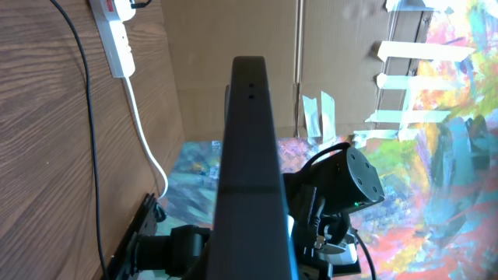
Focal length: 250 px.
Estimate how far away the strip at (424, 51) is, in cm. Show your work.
Physical size ≈ 33.8 cm
Opposite edges: (378, 51), (473, 51)
Size in pixels = 473 − 378 = 95 px
Depth = focal length × physical size / size in pixels = 250 × 33.8 / 95 = 88.9 cm
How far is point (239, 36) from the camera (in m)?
0.83
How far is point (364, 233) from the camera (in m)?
1.28
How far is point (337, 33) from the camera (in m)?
0.83
